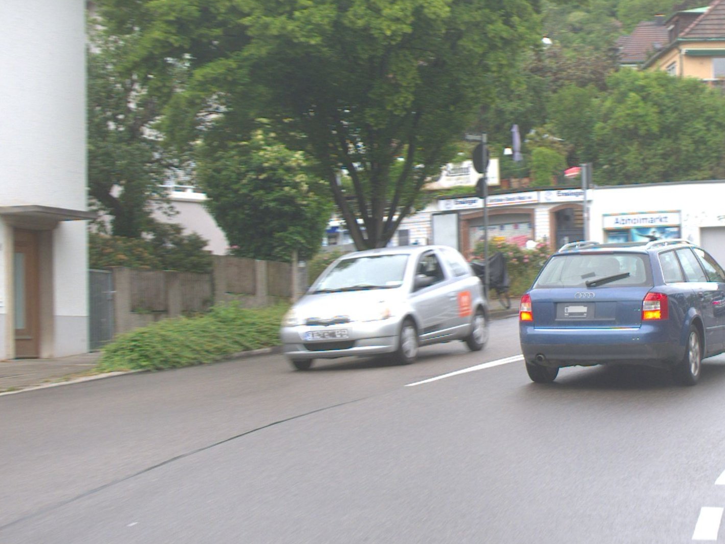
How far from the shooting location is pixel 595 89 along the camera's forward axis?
219 ft

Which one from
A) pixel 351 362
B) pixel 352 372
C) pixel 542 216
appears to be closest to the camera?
pixel 352 372

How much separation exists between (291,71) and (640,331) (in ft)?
46.2

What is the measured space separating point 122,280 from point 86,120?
10.5 feet

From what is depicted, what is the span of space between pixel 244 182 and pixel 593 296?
26.1 meters

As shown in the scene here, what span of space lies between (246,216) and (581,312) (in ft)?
87.5

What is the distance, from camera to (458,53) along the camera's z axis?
3166cm

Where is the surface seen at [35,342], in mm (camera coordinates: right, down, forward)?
(-5358, 1150, 28754)

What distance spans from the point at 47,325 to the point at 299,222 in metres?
13.5

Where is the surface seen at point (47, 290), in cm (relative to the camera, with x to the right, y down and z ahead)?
(-522, 31, 2908)

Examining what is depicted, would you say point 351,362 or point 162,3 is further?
point 162,3

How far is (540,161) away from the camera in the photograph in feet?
206

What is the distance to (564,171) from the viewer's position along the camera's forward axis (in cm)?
6179

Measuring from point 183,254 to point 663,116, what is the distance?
33.0m

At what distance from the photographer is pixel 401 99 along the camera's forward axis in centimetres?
3212

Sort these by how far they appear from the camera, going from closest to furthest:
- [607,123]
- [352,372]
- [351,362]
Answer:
[352,372], [351,362], [607,123]

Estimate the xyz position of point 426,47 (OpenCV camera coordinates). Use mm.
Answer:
(1166, -4066, 31965)

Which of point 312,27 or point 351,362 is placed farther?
point 312,27

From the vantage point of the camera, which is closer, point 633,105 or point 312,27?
point 312,27

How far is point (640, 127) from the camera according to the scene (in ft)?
215

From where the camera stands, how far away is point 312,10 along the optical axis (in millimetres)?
28987

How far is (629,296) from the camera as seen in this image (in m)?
16.5

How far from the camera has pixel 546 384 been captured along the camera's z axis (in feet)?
57.5
